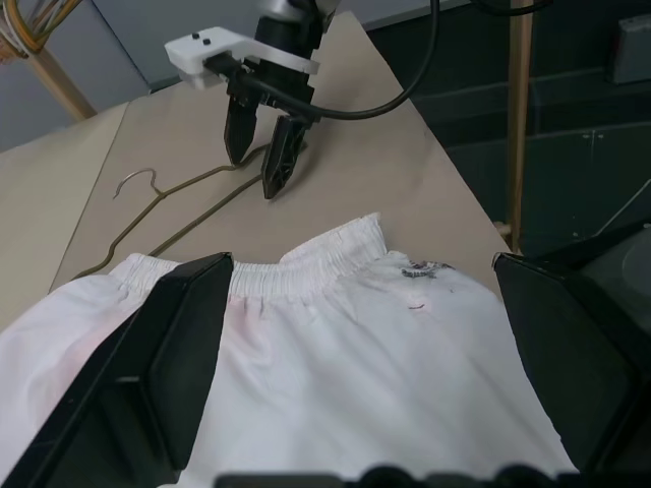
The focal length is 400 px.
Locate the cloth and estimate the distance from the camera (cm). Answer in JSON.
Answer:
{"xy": [336, 347], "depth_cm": 24.1}

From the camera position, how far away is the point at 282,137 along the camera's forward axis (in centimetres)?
33.0

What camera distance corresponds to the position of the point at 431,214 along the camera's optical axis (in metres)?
0.29

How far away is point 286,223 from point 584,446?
0.933 feet

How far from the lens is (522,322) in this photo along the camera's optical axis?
9.1 centimetres

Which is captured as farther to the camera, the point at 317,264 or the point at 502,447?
the point at 317,264

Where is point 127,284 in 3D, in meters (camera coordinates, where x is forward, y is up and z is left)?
(0.316, -0.029, 0.157)

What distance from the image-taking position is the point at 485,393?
0.18 meters

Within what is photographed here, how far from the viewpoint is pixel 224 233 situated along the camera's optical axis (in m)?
0.35

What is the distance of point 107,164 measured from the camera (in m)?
0.53

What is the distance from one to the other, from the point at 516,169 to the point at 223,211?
758mm

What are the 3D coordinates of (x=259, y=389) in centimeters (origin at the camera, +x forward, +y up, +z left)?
(23.9, -8.5, 3.9)

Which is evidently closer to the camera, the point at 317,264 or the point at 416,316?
the point at 416,316

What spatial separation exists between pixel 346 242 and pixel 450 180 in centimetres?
11.3

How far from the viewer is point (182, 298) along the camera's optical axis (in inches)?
2.90

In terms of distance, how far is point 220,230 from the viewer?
36.0cm

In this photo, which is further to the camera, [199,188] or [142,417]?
[199,188]

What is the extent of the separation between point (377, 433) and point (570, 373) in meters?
0.15
